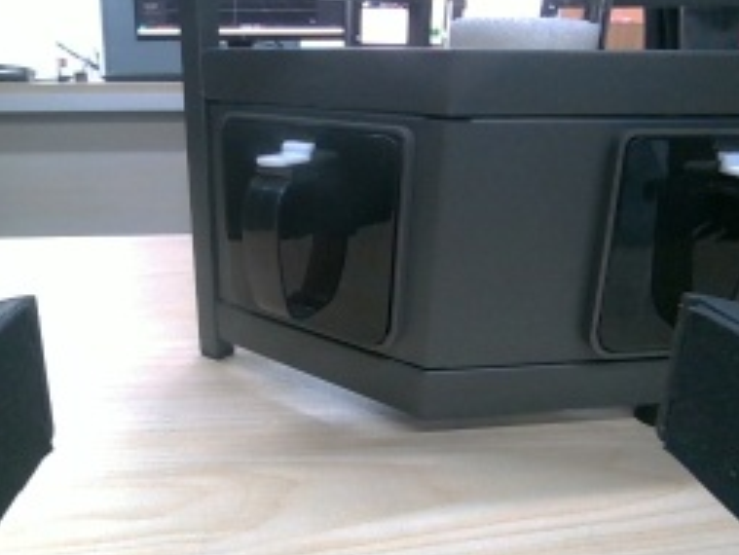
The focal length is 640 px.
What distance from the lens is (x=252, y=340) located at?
0.22 m

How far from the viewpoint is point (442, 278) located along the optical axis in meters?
0.17

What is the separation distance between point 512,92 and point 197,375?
0.14 m

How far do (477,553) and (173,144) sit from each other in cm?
155.3

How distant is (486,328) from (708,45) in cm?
160.7

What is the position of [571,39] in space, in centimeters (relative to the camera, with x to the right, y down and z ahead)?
(7.2, -8.6, 24.0)

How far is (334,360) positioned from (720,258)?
0.11 m

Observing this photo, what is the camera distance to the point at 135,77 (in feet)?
5.80

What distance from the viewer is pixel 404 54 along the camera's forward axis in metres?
0.16

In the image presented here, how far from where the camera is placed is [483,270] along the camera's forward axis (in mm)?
177

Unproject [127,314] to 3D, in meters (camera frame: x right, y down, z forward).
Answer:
(-0.111, 0.017, 0.280)

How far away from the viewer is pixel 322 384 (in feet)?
0.73

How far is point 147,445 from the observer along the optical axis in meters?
0.18

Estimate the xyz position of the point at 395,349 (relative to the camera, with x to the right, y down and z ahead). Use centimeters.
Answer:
(0.7, 2.1, 18.6)

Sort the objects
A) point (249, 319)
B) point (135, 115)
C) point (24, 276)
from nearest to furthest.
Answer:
point (249, 319) < point (24, 276) < point (135, 115)

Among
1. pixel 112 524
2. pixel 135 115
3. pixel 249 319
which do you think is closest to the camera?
pixel 112 524

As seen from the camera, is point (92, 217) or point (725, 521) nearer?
point (725, 521)

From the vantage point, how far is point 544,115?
170mm

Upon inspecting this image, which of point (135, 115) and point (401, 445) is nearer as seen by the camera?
point (401, 445)

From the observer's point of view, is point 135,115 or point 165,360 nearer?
point 165,360

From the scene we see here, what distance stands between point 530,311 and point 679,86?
7.1cm

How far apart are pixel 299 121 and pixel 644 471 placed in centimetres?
13.7

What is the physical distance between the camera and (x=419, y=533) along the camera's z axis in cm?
15.3
